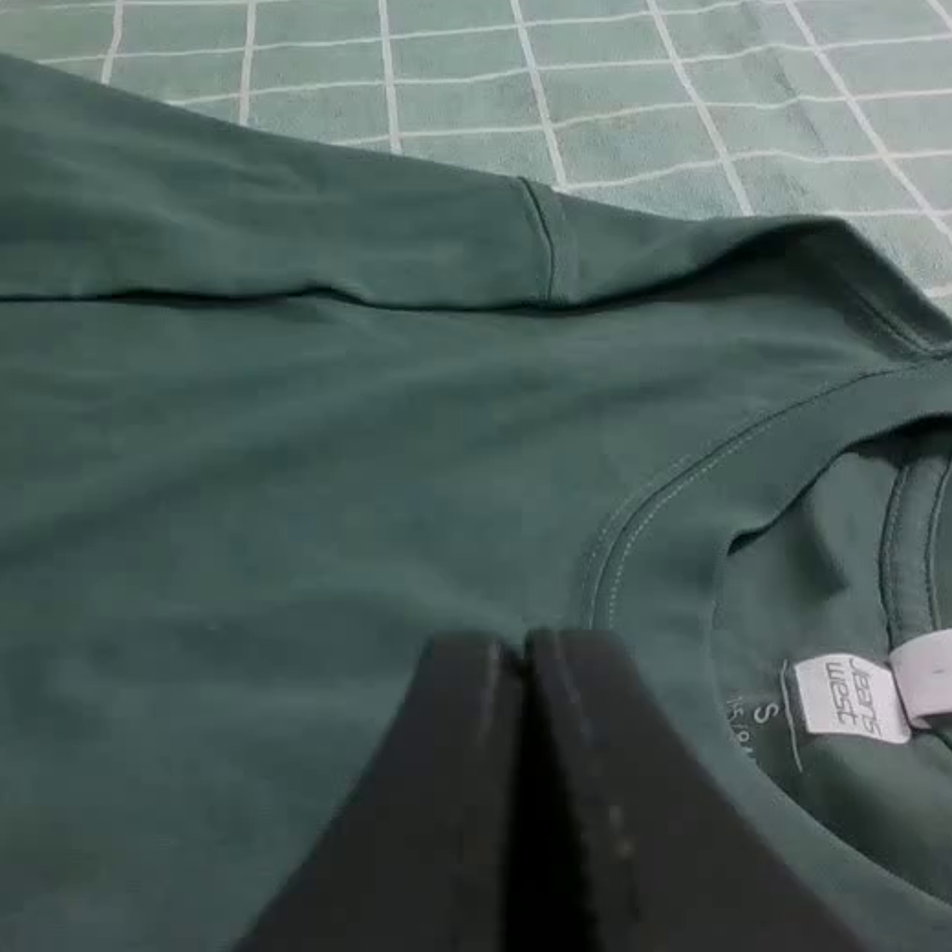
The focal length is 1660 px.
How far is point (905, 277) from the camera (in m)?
0.414
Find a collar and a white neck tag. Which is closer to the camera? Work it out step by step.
Collar: at (727, 475), depth ≈ 37.1 cm
White neck tag: at (854, 694), depth ≈ 31.1 cm
Compare the depths: 31.1 < 37.1
Closer to the camera: white neck tag
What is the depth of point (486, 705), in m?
0.101
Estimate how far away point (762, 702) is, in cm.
31.5
